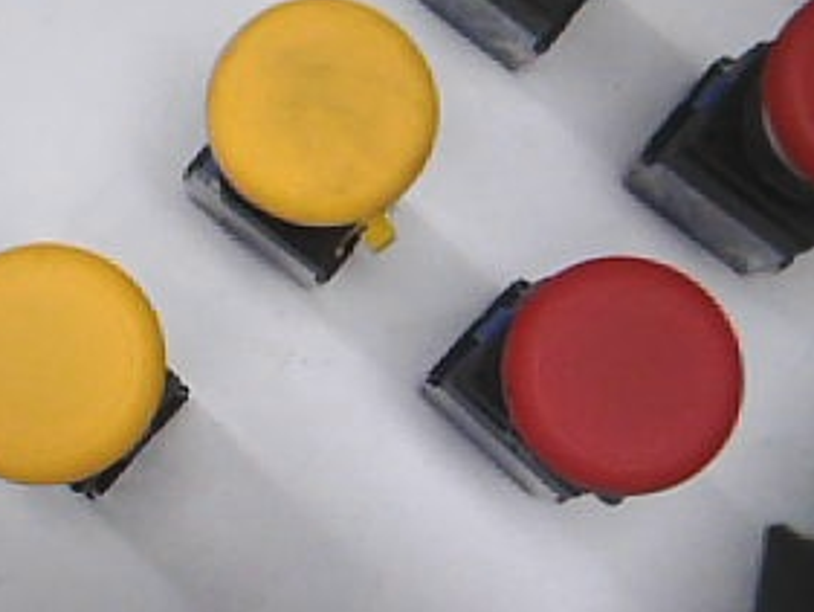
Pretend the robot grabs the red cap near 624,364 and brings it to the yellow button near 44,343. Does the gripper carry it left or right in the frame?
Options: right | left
left
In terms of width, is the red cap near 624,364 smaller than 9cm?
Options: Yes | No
Yes
